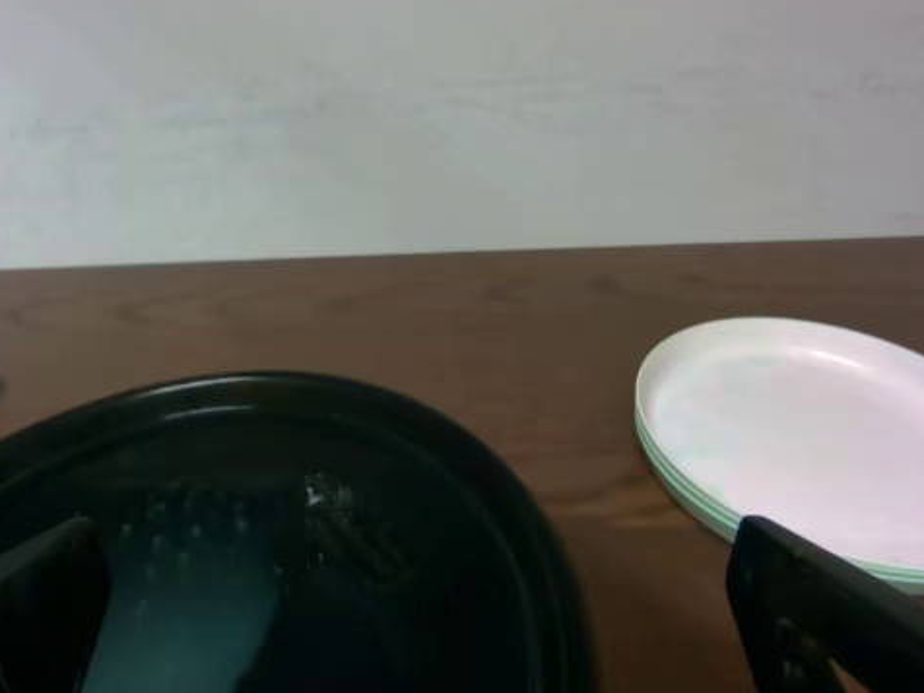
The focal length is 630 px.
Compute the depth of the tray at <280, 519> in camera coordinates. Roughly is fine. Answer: 13 inches.
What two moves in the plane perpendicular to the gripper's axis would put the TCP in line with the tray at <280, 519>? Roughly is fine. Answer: Left: 3 inches, down: 6 inches.
